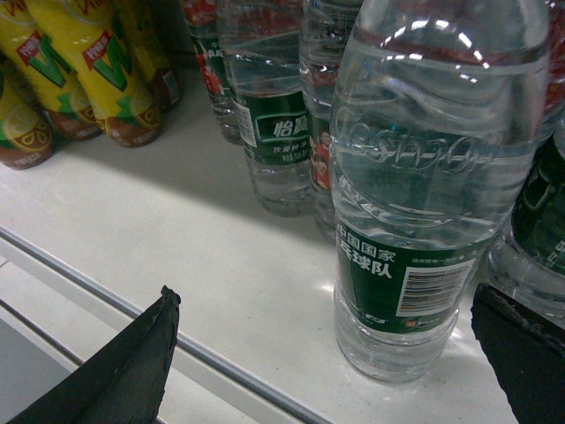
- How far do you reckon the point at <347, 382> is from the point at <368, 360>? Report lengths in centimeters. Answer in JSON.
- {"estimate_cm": 3.5}
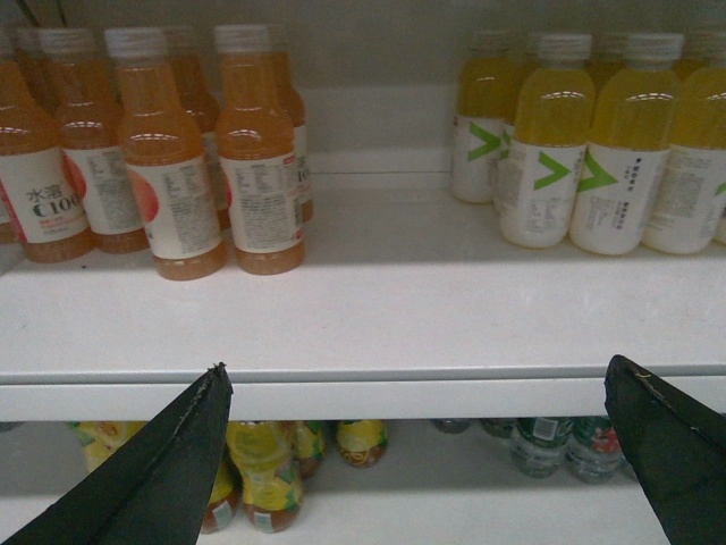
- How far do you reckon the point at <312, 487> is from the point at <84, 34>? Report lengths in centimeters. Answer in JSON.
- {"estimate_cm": 51.2}
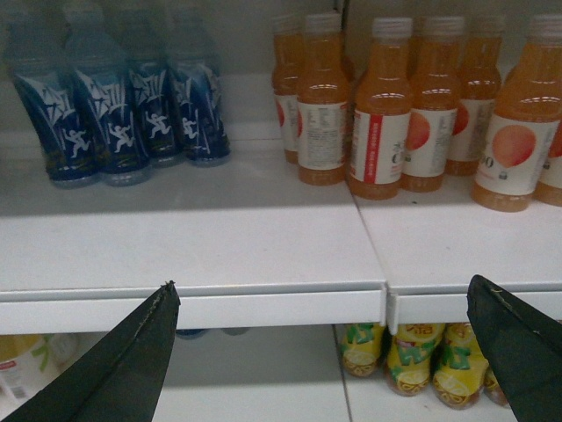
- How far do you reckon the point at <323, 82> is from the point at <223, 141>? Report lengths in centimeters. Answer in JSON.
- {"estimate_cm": 18.4}
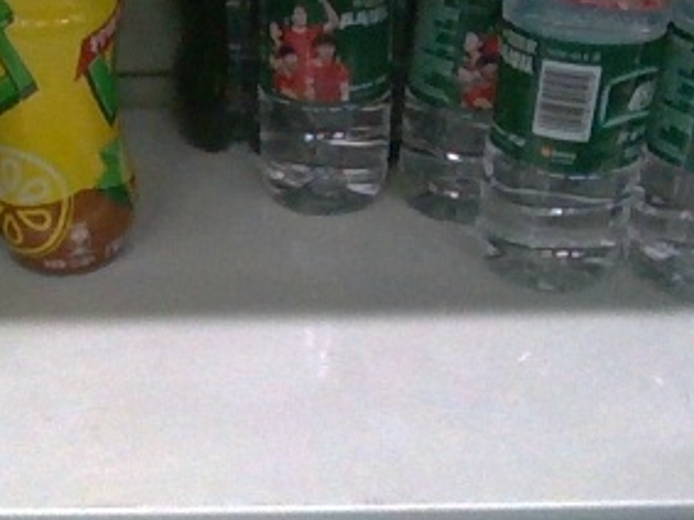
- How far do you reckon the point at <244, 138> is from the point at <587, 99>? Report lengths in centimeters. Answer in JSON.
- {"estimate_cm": 21.8}
